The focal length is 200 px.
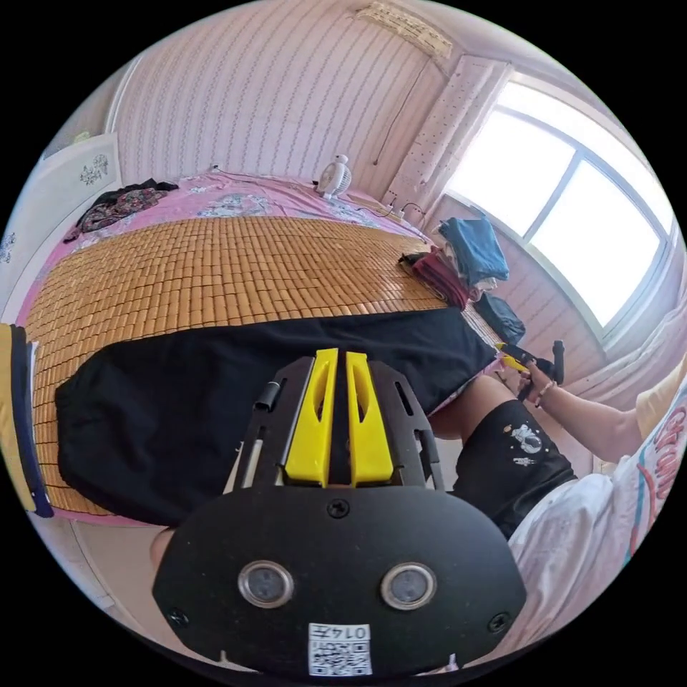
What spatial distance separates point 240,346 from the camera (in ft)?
0.991

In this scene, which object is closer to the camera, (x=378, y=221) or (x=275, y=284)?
(x=275, y=284)

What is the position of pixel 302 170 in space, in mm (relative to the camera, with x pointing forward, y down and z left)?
(1442, -1708, 412)

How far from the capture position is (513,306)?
134.6 cm

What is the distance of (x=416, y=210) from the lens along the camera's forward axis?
1.648m

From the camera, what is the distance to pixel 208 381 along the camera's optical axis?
25.2 cm

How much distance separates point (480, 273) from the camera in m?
0.614

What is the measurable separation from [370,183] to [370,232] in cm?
157.7

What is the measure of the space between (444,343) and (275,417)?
540 mm

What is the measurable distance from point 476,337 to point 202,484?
0.807 meters

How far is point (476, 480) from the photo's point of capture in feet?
0.979

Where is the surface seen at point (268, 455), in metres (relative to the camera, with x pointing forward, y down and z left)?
(0.063, 0.038, 0.028)

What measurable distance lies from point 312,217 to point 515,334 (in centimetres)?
111.6

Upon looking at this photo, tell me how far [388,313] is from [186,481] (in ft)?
1.763

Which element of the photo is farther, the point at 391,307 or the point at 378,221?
the point at 378,221

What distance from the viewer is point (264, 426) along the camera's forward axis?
74mm

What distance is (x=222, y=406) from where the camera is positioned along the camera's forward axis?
244mm

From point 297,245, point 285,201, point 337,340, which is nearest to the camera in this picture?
point 337,340

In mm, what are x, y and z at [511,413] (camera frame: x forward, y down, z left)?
(351, 145, -377)

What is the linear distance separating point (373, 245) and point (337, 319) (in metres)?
0.584

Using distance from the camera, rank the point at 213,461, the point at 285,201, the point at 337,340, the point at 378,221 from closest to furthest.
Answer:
the point at 213,461 < the point at 337,340 < the point at 285,201 < the point at 378,221

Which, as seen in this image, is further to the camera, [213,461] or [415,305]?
[415,305]

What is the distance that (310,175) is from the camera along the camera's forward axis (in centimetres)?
151.7
